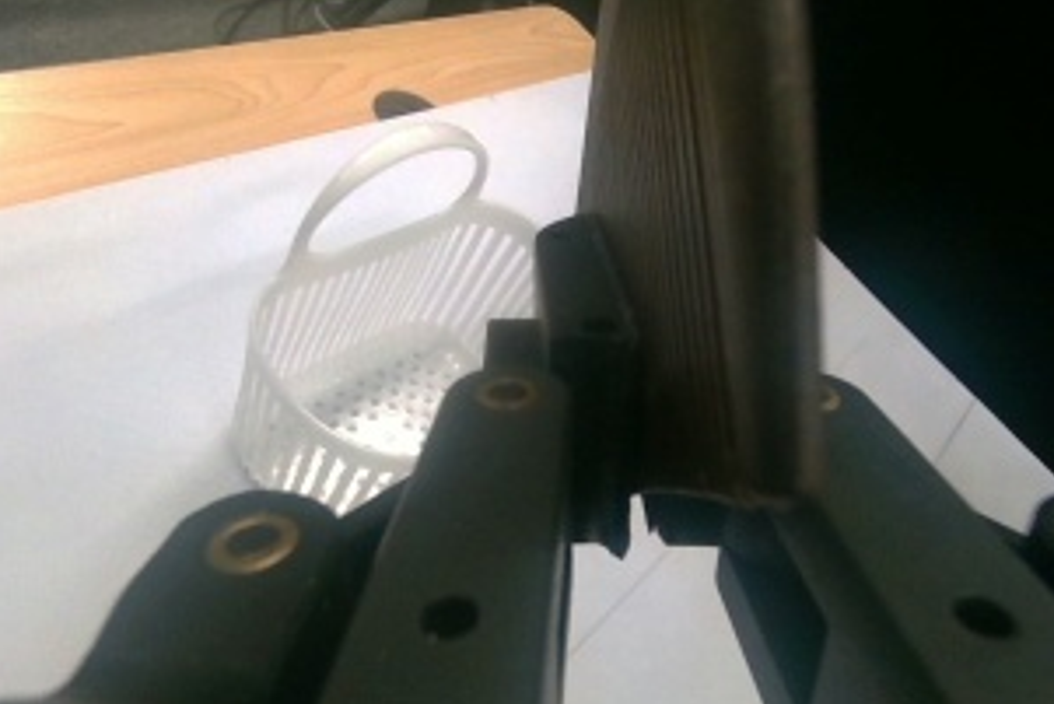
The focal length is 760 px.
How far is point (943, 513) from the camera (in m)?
0.065
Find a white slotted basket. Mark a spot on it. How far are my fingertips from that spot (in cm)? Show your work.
Where the fingertips would meet: pixel (597, 321), depth ≈ 10.8 cm
White slotted basket: pixel (376, 309), depth ≈ 33.5 cm
Forward = object depth - fingertip depth = 33.5 - 10.8 = 22.7 cm
Right of the fingertips ≈ -8.7 cm
Down from the fingertips ≈ -1.5 cm
Straight-line distance = √(forward² + right² + down²) = √(22.7² + (-8.7)² + (-1.5)²) = 24.4 cm
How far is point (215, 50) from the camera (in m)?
0.456
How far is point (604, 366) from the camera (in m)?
0.090
